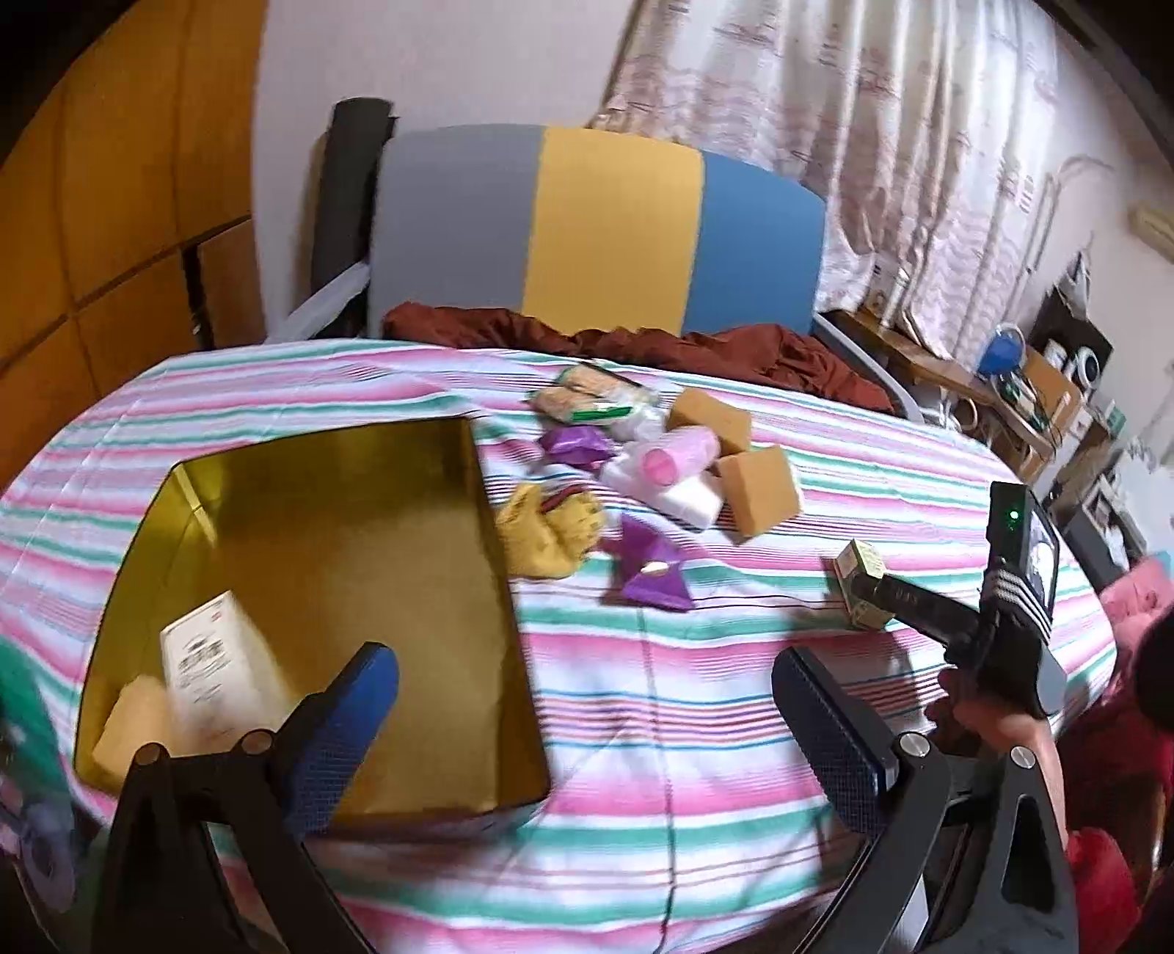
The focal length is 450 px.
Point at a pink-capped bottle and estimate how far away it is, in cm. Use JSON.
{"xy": [672, 456], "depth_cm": 32.3}
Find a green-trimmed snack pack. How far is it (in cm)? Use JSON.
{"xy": [588, 397], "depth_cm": 39.7}
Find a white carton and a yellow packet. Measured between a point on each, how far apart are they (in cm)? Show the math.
White carton: pixel (213, 661), depth ~ 15.5 cm
Yellow packet: pixel (547, 533), depth ~ 28.0 cm
Gap in the image plane ~ 16.9 cm
Depth gap = 28.0 - 15.5 = 12.5 cm
Straight-line distance = sqrt(gap in the image plane**2 + depth gap**2) = sqrt(16.9**2 + 12.5**2) = 21.0 cm
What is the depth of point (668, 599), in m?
0.289
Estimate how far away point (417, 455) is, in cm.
33.7
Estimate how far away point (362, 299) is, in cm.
89.4
